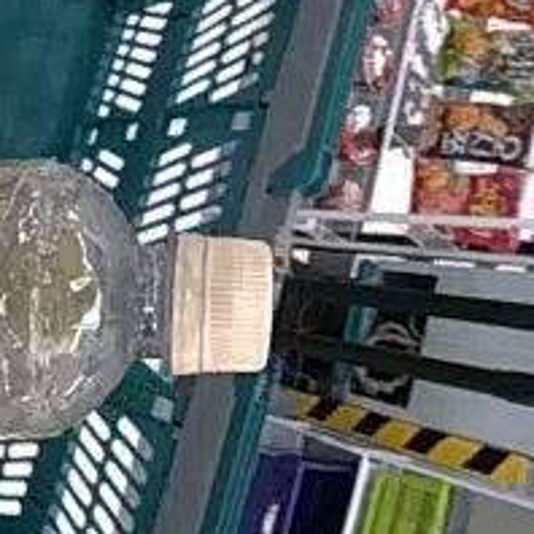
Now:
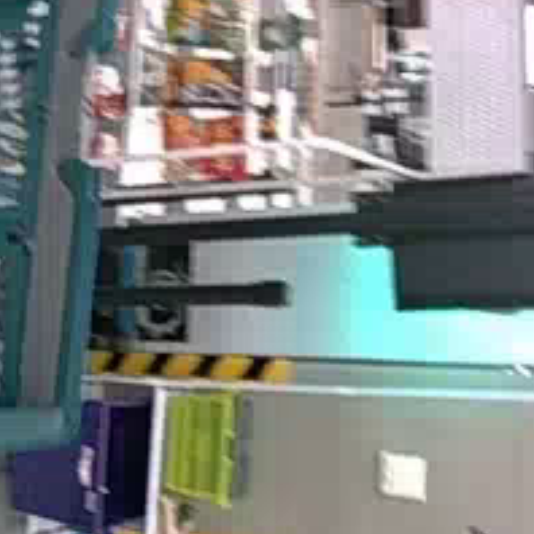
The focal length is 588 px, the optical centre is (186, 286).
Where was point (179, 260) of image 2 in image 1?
[414, 318]
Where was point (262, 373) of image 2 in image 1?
[495, 468]
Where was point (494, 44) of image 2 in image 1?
out of view
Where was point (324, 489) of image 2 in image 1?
out of view
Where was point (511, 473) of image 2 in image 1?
out of view
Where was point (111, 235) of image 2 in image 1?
[336, 291]
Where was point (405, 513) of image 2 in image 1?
out of view
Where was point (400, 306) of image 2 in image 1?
out of view
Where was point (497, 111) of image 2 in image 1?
out of view
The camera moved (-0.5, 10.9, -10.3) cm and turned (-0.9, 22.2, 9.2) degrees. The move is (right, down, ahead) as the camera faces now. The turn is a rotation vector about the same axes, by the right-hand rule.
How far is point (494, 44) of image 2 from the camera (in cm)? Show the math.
In image 1: out of view, so can't triangulate
Depth ≈ 128.9 cm
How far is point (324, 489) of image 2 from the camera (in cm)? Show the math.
In image 1: out of view, so can't triangulate
Depth ≈ 193.2 cm
